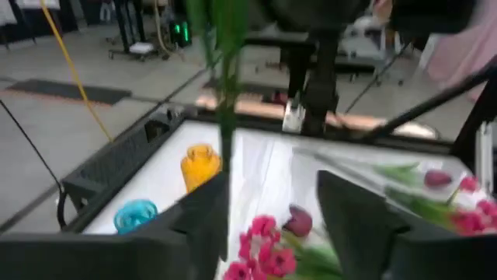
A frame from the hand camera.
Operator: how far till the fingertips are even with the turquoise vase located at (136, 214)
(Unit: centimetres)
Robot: About 14.9 centimetres.
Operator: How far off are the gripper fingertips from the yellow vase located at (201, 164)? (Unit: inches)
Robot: About 13.9 inches.
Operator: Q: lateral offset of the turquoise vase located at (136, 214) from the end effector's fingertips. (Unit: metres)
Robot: 0.144 metres left.
